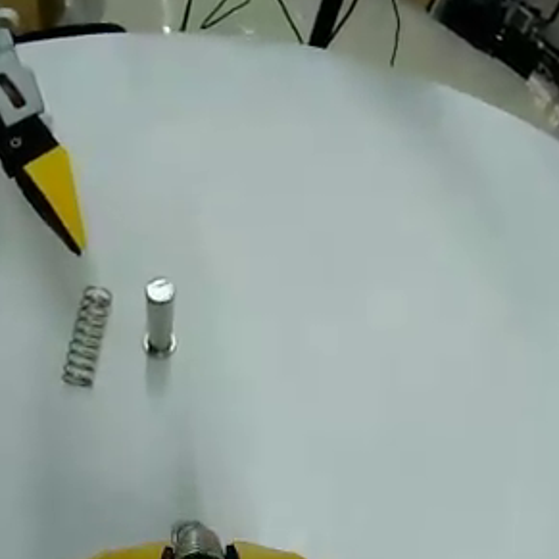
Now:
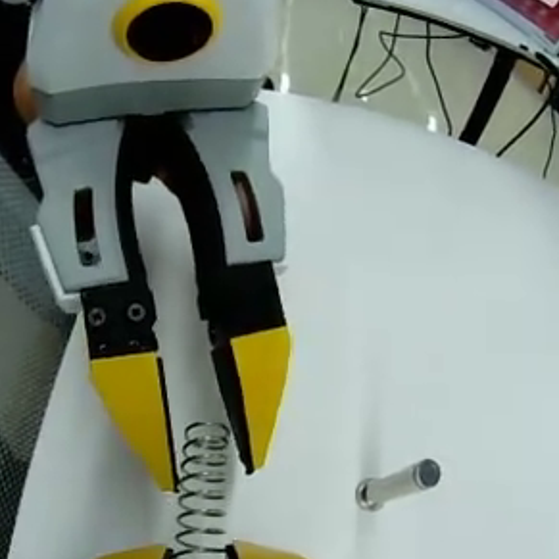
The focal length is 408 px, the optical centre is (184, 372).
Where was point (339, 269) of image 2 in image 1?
[127, 162]
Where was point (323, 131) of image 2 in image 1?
[137, 56]
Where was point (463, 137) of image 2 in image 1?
[312, 42]
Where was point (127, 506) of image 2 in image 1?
out of view
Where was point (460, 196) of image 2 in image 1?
[273, 84]
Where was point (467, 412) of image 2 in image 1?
[269, 259]
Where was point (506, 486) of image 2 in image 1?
[329, 325]
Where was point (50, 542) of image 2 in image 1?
out of view
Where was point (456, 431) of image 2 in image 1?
[255, 277]
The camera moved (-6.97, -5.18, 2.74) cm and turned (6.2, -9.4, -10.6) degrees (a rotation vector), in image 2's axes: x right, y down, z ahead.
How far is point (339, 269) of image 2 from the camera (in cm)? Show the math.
In image 1: (127, 162)
Lens distortion: too large to triangulate
Estimated depth: about 24.0 cm
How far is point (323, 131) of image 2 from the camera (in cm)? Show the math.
In image 1: (137, 56)
Lens distortion: too large to triangulate
Estimated depth: about 31.1 cm
